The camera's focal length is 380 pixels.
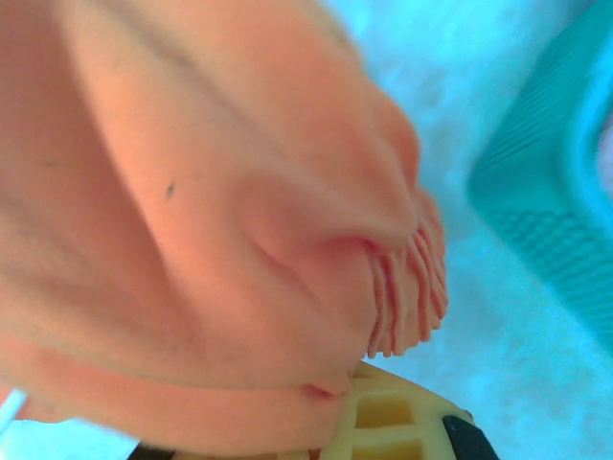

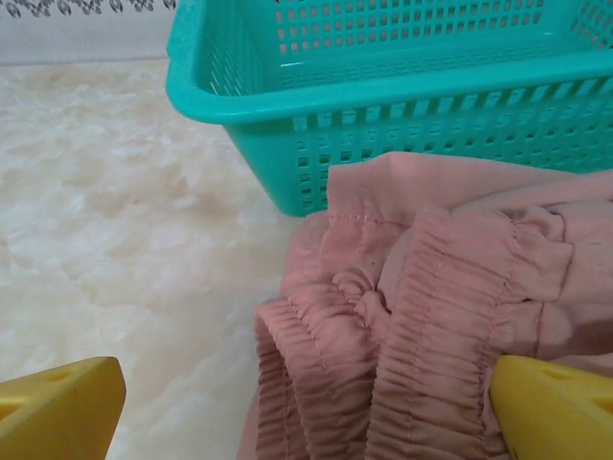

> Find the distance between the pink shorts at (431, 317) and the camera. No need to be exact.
10 centimetres or so.
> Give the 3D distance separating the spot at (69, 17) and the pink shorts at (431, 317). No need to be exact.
Around 50 centimetres, point to point.
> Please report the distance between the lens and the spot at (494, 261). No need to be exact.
Around 10 centimetres.
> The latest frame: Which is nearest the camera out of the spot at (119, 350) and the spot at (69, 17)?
the spot at (119, 350)
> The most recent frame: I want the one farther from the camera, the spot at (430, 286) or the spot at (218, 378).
It's the spot at (218, 378).
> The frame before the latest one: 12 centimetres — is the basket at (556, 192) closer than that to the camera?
nope
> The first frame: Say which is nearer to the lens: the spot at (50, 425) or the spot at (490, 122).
The spot at (50, 425) is closer to the camera.
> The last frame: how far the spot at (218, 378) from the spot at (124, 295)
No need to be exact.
About 8 centimetres, straight-line.
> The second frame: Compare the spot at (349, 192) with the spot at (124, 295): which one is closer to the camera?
The closer one is the spot at (349, 192).
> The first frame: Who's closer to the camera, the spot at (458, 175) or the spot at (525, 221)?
The spot at (525, 221) is in front.
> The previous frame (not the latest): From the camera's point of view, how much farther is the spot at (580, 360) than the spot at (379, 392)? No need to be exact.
25 centimetres more distance.
